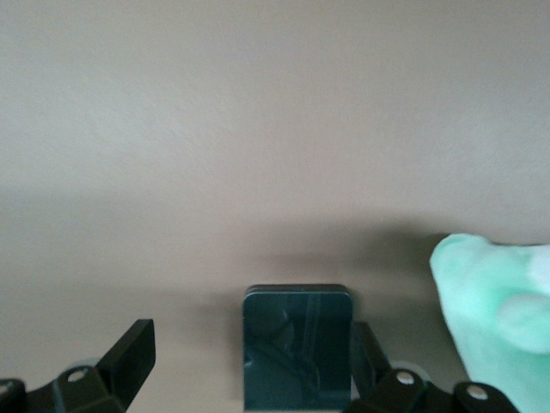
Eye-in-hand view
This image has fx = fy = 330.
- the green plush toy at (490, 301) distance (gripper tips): 11 centimeters
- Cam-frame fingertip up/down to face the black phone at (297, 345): down
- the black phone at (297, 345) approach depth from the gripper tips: 5 centimeters
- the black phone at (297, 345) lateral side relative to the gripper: right
